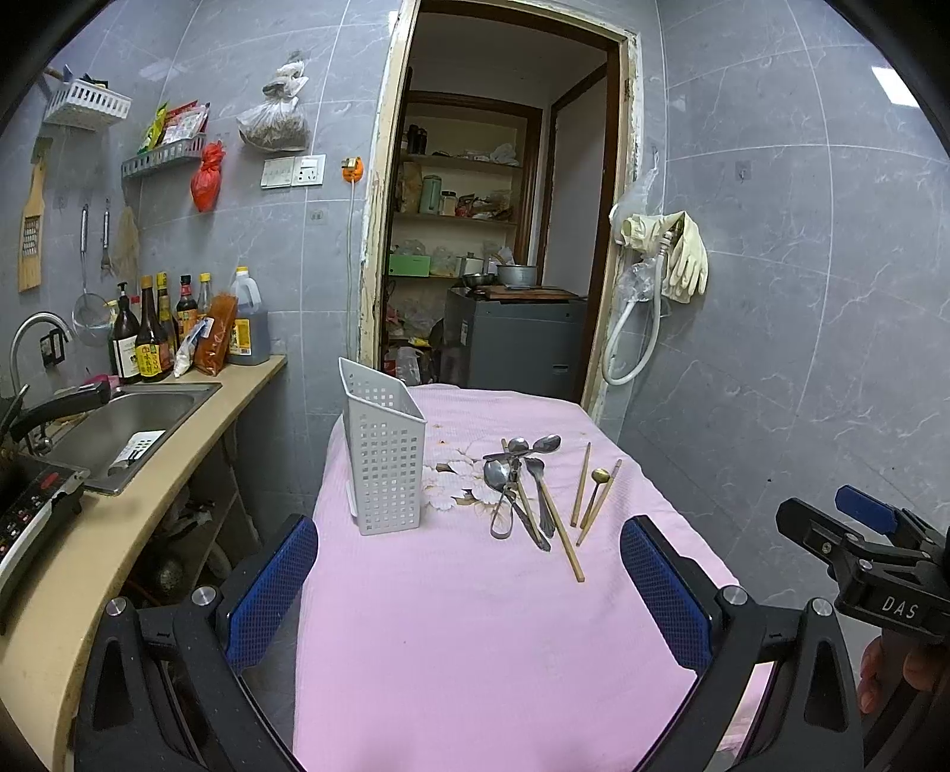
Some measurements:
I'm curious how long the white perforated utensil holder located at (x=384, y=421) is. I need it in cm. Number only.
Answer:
18.5
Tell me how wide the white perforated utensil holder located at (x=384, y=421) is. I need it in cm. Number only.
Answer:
7.3
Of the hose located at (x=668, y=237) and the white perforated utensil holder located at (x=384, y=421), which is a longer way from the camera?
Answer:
hose
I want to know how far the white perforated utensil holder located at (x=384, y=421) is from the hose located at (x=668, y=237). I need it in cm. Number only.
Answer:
88.7
